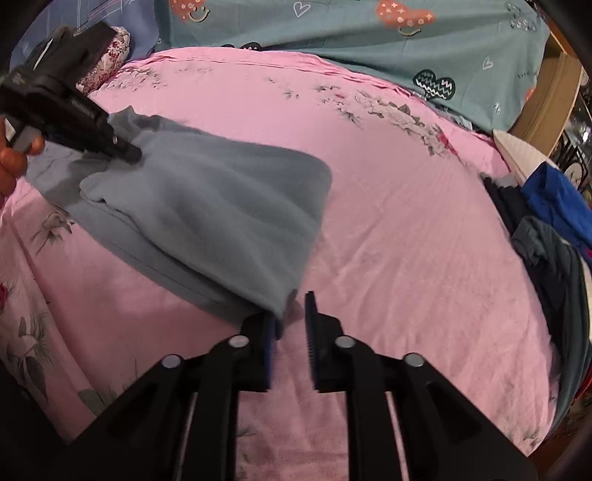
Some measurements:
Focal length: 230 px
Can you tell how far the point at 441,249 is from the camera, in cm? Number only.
18.9

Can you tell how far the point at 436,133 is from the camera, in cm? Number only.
38.3

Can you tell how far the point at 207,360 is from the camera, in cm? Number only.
6.3

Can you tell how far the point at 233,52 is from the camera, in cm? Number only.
43.7

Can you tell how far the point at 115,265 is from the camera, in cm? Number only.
12.5

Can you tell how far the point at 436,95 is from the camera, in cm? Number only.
46.2

